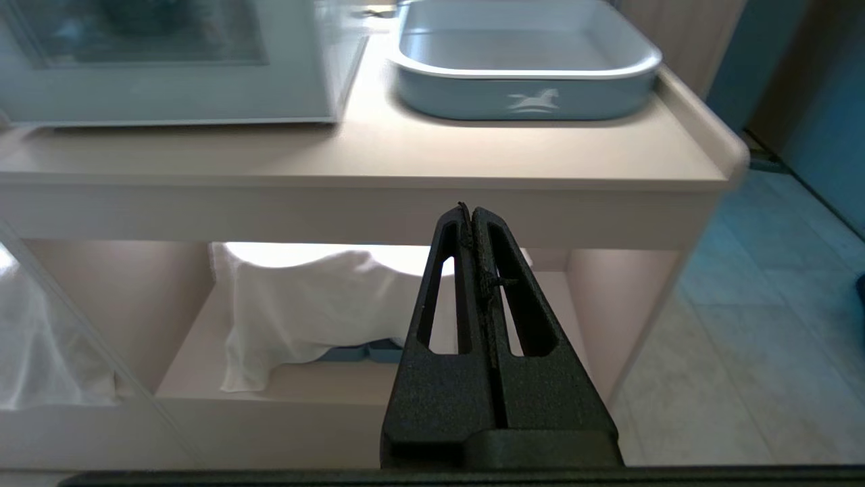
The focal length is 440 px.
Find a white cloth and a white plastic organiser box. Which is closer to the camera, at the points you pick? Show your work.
White cloth: at (55, 373), depth: about 79.2 cm
White plastic organiser box: at (503, 59), depth: about 69.0 cm
Comparison: 69.0 < 79.2
Closer to the camera: white plastic organiser box
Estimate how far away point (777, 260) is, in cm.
163.4
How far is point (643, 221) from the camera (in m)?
0.49
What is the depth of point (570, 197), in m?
0.46
